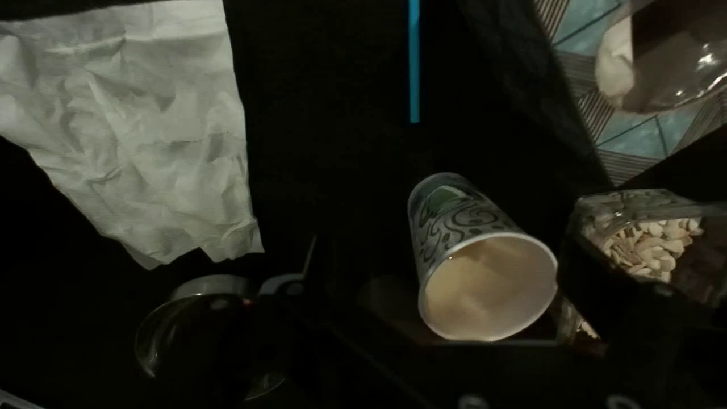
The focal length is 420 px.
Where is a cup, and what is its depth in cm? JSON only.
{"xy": [485, 264], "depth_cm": 29.2}
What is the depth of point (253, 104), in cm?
29.7
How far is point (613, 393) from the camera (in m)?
0.07
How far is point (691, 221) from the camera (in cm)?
34.9
